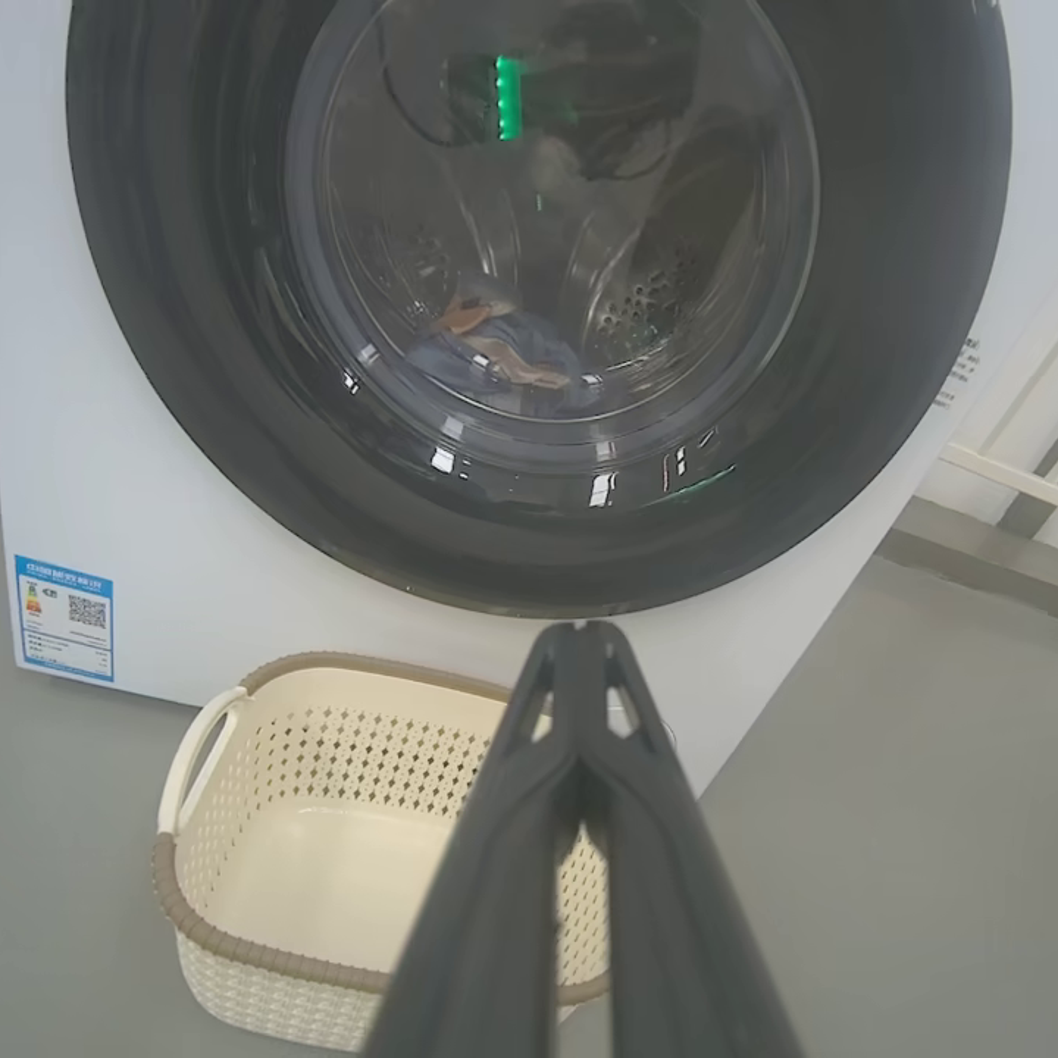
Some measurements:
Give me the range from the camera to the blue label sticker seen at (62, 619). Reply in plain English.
The blue label sticker seen at (62, 619) sits about 50 centimeters away.
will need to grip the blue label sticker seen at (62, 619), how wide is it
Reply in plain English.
About 7 centimeters across.
